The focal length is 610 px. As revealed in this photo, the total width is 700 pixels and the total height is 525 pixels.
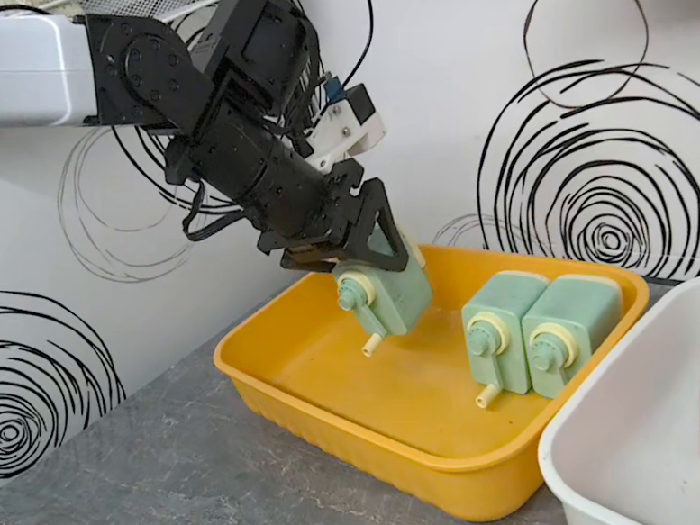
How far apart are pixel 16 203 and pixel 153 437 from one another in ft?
0.998

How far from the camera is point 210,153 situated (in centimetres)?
43.4

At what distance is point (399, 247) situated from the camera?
1.735 ft

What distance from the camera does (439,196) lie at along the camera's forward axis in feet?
2.728

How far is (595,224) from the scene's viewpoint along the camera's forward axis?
27.00 inches

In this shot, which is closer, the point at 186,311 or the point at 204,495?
the point at 204,495

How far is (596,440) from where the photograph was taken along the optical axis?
0.393 m

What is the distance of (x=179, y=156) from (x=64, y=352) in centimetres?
42.4

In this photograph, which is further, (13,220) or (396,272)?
(13,220)

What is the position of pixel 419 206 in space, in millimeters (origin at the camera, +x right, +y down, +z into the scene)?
(93, -66, 866)

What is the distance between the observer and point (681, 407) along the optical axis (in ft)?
1.443

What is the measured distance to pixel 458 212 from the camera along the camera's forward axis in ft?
2.688

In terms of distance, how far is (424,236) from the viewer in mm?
877

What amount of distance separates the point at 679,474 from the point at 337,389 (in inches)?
12.16

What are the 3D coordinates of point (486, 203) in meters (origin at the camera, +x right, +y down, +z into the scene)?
(0.167, -0.063, 0.782)

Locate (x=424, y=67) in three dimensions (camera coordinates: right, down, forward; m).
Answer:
(0.086, -0.211, 0.774)

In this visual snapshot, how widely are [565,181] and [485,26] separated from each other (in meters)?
0.177

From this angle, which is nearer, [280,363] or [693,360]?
[693,360]

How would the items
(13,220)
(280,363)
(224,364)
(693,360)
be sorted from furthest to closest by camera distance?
(13,220) → (280,363) → (224,364) → (693,360)

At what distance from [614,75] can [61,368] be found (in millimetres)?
689

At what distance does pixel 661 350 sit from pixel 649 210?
238 millimetres

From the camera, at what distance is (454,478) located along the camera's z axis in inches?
14.86

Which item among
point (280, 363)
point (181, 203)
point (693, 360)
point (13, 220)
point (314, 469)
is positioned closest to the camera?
point (693, 360)
